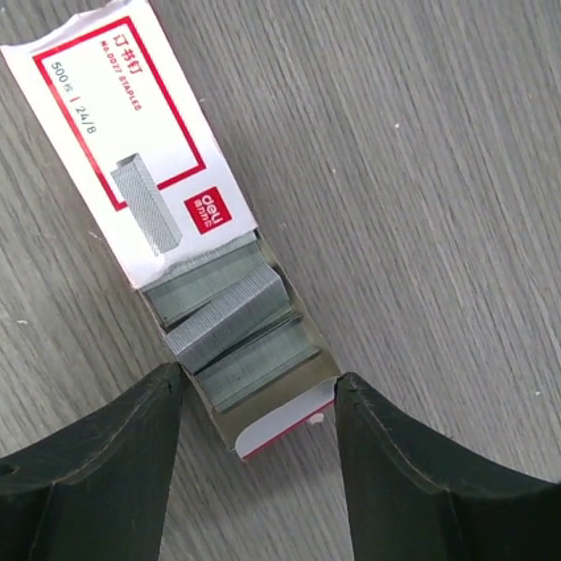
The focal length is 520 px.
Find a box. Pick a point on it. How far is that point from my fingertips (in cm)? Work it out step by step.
Where the fingertips would meet: pixel (256, 378), depth ≈ 14.9 cm
Box: pixel (110, 95), depth ≈ 12.9 cm
Ahead = object depth - fingertip depth = 12.9 - 14.9 = -2.0 cm
Right of the fingertips ≈ -3.6 cm
Down from the fingertips ≈ -7.3 cm
Straight-line distance = √(ahead² + right² + down²) = √((-2.0)² + (-3.6)² + (-7.3)²) = 8.4 cm
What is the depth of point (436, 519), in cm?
6.2
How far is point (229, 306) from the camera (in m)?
0.137
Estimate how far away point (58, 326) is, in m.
0.144
